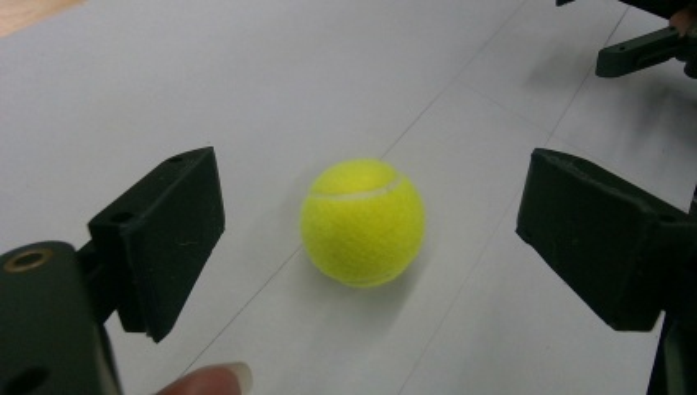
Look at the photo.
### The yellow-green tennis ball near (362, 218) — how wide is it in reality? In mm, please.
61 mm

